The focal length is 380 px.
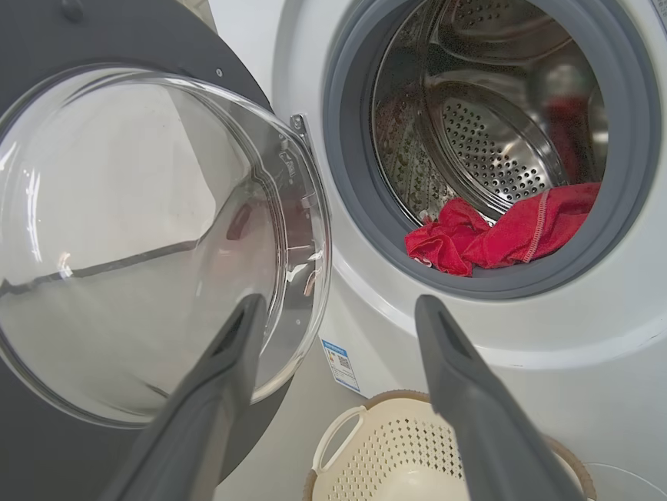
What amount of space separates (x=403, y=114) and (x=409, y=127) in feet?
0.09

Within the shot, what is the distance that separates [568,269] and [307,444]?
486 mm

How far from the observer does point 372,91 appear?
43.9 cm

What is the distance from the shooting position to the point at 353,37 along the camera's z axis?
0.35 m

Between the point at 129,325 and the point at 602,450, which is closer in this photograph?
the point at 129,325

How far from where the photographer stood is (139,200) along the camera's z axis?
26.4cm

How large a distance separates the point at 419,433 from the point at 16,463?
1.460ft

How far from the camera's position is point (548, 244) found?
380 millimetres

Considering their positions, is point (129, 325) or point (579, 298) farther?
point (579, 298)

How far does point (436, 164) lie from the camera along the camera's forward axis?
67.0 cm

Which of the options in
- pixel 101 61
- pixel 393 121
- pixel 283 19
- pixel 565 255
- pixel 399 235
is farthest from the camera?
pixel 393 121

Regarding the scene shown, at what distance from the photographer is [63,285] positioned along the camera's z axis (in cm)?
22.6

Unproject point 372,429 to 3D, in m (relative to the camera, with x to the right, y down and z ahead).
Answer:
(0.051, 0.236, 0.495)

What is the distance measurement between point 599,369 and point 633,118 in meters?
0.21

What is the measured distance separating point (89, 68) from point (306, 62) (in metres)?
0.23

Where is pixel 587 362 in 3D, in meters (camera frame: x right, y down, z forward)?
(0.227, 0.100, 0.336)

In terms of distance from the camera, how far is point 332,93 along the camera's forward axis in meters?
0.41

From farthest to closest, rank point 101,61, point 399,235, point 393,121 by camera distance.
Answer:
1. point 393,121
2. point 399,235
3. point 101,61

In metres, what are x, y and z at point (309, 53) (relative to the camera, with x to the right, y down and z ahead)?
(-0.026, -0.213, 0.402)

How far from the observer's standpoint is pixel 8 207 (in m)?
0.20

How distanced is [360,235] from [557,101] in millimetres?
352

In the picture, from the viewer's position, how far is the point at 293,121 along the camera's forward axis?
45.2 cm

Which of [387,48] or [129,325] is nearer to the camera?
[129,325]
